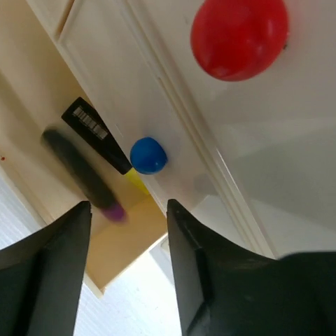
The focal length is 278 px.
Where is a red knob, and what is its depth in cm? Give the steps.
Location: (239, 35)
Opposite edges: (190, 40), (286, 40)
Size in the image = 286 - 190 = 96 px
Actual size ~ 1.9 cm
Depth = focal length * actual size / size in the image = 278 * 1.9 / 96 = 5.5 cm
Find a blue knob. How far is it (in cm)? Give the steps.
Location: (148, 155)
Opposite edges: (136, 143), (159, 171)
Size in the image = sqrt((159 - 136)**2 + (171 - 143)**2) = 36 px
Actual size ~ 1.9 cm
Depth = focal length * actual size / size in the image = 278 * 1.9 / 36 = 14.7 cm
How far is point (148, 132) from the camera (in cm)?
13.6
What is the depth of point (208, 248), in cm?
8.1
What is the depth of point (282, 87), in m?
0.062
